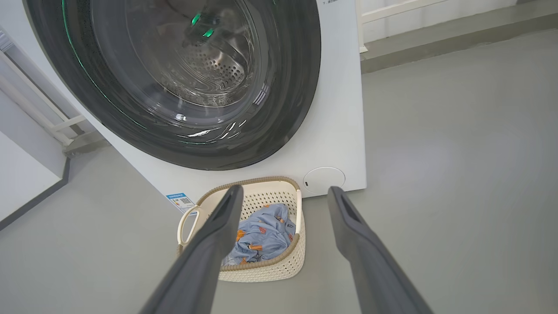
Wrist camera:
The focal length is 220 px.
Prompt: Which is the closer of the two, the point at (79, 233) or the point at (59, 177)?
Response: The point at (79, 233)

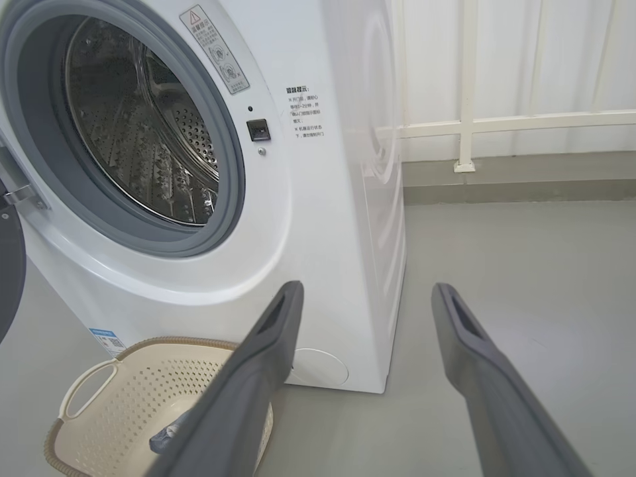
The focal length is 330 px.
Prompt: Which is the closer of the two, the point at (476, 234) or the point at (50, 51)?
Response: The point at (50, 51)

